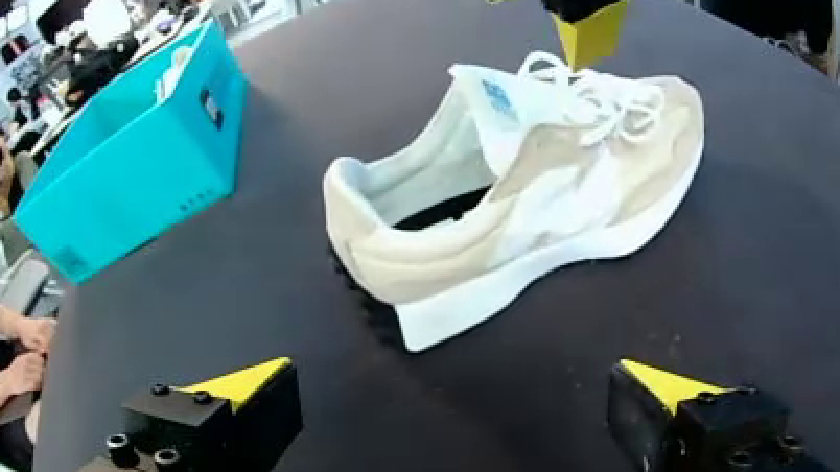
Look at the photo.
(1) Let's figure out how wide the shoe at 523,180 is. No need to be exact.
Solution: Probably around 14 cm.
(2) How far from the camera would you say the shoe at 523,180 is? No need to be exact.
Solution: 22 cm.
